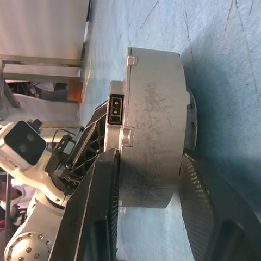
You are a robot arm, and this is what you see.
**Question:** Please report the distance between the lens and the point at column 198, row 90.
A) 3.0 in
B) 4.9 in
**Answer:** B) 4.9 in

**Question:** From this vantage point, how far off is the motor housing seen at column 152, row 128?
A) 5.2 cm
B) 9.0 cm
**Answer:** B) 9.0 cm

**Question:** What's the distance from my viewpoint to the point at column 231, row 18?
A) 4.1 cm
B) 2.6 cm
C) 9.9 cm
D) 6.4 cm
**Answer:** C) 9.9 cm

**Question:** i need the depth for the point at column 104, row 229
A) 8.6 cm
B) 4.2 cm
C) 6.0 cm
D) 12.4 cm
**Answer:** C) 6.0 cm

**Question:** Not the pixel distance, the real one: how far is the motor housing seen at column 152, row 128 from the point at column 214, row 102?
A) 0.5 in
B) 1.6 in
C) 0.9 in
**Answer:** B) 1.6 in

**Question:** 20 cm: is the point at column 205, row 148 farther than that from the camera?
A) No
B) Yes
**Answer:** A) No

